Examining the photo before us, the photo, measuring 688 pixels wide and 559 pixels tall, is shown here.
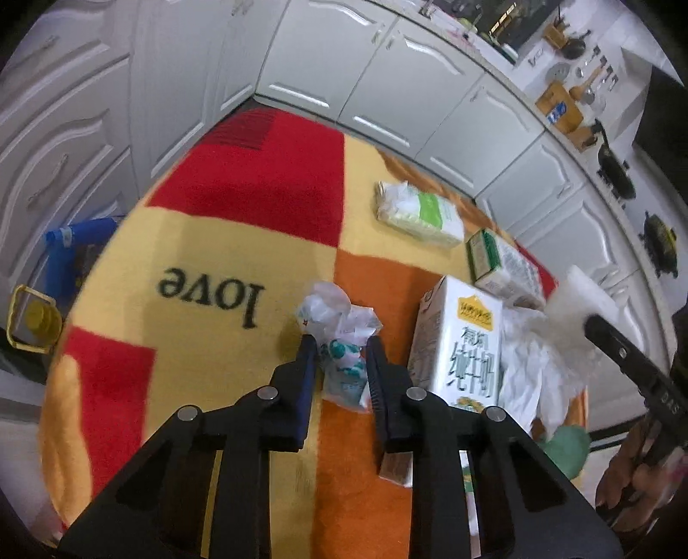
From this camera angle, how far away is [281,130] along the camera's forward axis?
20.8cm

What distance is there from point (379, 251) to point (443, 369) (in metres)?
0.095

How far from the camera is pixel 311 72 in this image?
3.104ft

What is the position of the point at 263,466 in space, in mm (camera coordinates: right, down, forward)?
(-20, 47, 54)

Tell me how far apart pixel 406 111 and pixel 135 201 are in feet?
3.903

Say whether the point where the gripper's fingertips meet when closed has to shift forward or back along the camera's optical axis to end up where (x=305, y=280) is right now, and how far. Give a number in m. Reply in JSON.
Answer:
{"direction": "forward", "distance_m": 0.019}

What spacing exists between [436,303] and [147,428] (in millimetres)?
165

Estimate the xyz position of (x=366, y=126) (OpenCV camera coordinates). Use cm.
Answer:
(12.9, -78.3, 117.6)

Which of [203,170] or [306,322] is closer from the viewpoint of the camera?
[306,322]

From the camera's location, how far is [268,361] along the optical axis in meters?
0.120

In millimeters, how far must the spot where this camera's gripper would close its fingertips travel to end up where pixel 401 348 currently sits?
45

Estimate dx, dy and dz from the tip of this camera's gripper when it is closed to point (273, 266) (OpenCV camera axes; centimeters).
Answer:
(-3.7, -4.3, 1.4)

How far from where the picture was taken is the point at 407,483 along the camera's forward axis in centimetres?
8.5

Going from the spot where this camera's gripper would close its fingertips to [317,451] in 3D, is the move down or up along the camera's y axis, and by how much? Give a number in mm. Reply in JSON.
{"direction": "down", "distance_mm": 47}

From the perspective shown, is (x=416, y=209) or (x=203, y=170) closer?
(x=203, y=170)

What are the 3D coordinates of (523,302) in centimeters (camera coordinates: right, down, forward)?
(18.3, 2.1, 21.8)

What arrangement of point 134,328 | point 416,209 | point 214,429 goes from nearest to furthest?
point 214,429 < point 134,328 < point 416,209

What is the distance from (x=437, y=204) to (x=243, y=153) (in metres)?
0.162

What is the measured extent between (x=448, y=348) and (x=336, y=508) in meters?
0.100

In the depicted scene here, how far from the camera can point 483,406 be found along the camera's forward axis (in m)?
0.106

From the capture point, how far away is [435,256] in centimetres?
20.8

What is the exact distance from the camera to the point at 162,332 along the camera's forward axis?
10.2 cm

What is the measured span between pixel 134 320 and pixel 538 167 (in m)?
1.510

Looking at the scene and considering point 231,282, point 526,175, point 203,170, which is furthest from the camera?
point 526,175

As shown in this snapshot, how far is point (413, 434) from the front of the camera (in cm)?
6.6

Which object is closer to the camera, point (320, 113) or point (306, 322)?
point (306, 322)

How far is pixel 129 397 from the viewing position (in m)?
0.081
